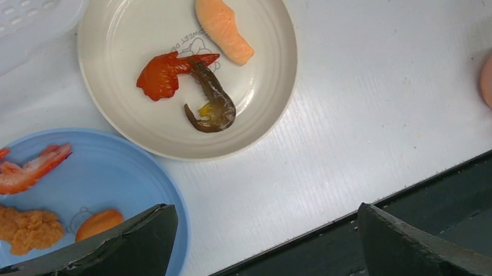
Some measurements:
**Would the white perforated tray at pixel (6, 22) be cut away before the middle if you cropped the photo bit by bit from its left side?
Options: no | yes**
yes

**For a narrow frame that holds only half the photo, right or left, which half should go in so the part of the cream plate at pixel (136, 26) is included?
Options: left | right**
left

